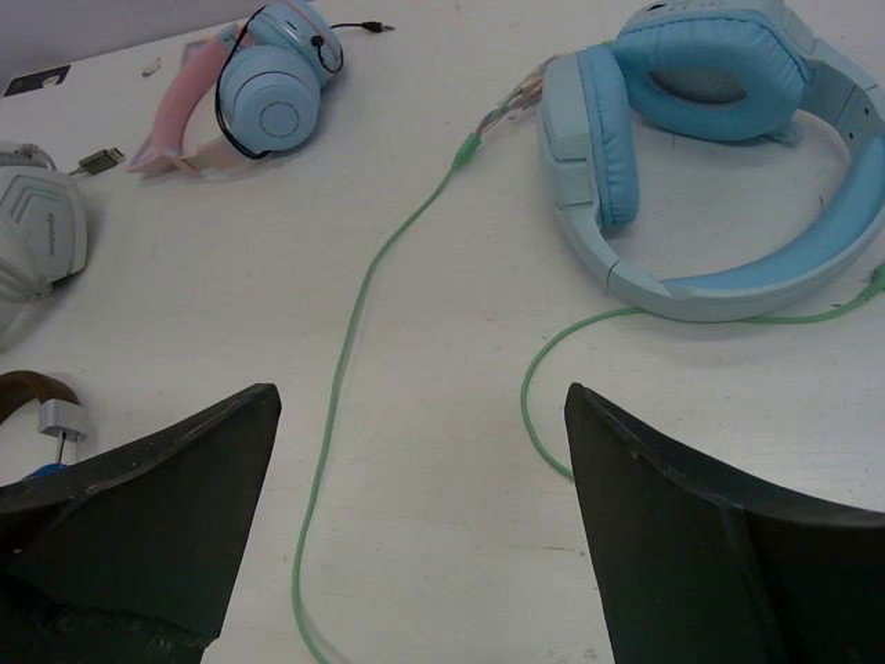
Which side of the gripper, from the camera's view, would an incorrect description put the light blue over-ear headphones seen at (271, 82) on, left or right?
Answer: right
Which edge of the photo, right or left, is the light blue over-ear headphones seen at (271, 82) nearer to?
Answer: left
